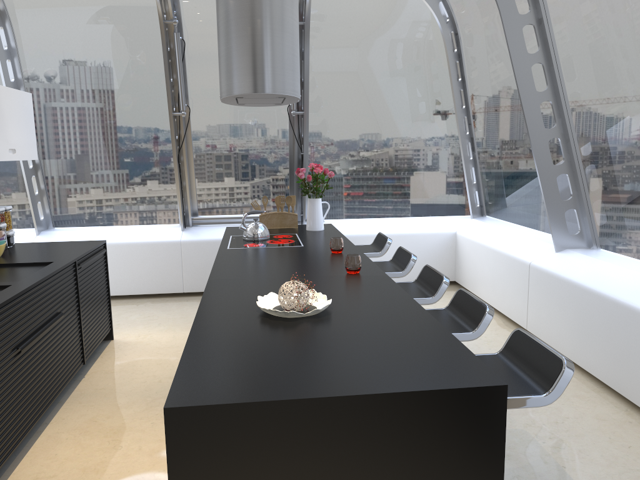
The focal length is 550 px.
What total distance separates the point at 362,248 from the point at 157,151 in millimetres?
2743

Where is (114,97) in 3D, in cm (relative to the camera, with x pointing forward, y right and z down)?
(574, -213, -148)

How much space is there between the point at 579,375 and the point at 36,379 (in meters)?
3.44

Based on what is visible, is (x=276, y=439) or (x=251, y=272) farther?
(x=251, y=272)

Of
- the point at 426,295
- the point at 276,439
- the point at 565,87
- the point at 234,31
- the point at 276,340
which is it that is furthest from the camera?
the point at 565,87

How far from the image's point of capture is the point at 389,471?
1.66m

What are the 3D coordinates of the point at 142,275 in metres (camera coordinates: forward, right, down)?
(5.95, -1.90, 0.38)

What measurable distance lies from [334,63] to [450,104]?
1.40 m

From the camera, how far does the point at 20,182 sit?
600 centimetres

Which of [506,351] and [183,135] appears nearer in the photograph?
[506,351]

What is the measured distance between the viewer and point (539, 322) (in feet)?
14.4

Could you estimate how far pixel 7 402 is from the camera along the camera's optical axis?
8.90 ft

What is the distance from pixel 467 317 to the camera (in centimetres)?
261

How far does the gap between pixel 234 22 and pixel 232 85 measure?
41 centimetres

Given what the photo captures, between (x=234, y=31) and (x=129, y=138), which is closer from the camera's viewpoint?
(x=234, y=31)

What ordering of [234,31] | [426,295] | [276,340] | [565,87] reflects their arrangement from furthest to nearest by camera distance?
[565,87]
[234,31]
[426,295]
[276,340]

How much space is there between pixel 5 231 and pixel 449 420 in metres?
3.80

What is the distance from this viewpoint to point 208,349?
199cm

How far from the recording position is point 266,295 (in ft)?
8.46

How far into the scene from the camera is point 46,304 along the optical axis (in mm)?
3252

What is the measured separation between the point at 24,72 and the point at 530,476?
5.65 metres

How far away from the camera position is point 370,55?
5.86 meters

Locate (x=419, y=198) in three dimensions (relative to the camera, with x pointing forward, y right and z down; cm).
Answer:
(664, 119, -50)
